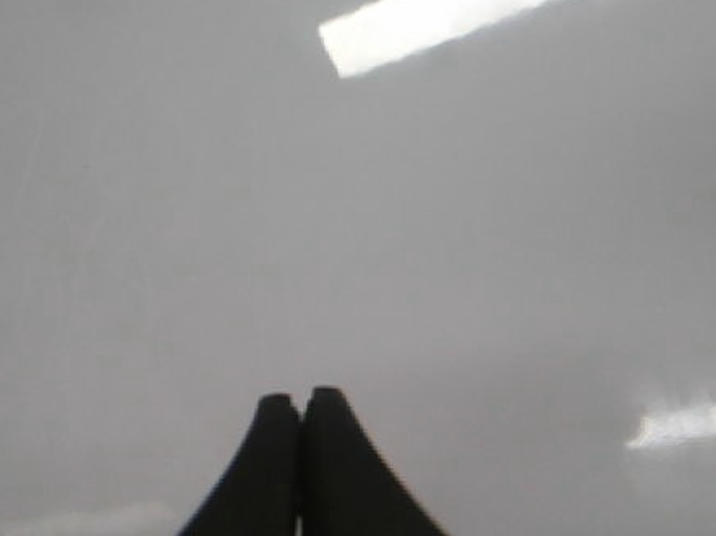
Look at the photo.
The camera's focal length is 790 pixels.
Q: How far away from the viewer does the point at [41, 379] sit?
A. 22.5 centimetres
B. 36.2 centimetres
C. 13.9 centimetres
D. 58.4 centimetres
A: B
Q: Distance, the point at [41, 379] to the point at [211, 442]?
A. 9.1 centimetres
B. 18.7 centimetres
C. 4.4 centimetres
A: A
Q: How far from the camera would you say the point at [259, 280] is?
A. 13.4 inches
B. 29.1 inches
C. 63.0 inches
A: A
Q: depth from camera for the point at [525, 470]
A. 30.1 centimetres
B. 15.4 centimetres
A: A
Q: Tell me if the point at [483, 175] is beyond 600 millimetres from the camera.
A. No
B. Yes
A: A
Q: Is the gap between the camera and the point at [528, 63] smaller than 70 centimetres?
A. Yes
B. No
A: A
